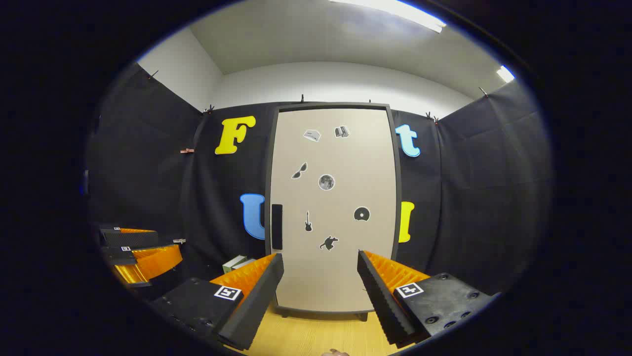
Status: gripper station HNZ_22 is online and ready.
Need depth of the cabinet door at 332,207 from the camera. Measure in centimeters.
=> ~42.6 cm
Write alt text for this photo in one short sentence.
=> A robot gripper faces a pale door with black-and-white stickers, flanked by colourful letters on dark curtains.
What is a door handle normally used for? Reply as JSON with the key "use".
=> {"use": "opening and closing a door"}
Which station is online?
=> The station online is HNZ_22.
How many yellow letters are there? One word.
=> Two
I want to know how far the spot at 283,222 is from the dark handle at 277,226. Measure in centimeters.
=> ~2.2 cm
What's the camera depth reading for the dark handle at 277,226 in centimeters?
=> ~41.8 cm
